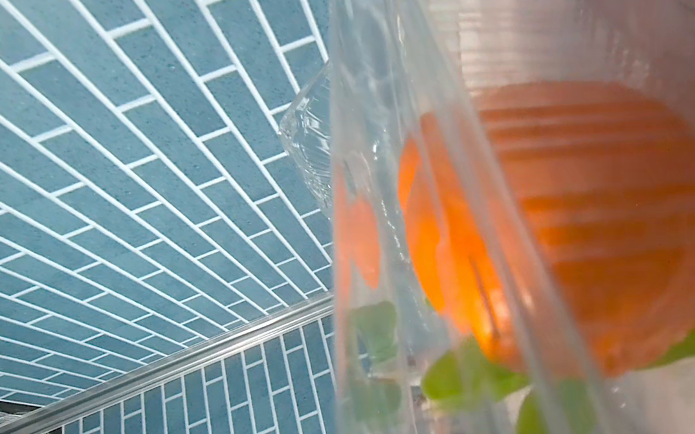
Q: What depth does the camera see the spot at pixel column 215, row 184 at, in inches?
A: Around 23.7 in.
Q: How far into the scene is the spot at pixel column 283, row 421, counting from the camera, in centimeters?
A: Around 82.3 cm.
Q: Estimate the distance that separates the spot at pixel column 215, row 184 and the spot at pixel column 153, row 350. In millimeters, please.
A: Around 446 mm.
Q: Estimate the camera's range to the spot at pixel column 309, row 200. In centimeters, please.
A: Around 67.2 cm.
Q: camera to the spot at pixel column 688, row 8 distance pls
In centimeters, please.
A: Around 8.9 cm.
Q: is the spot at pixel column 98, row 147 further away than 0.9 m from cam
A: No.
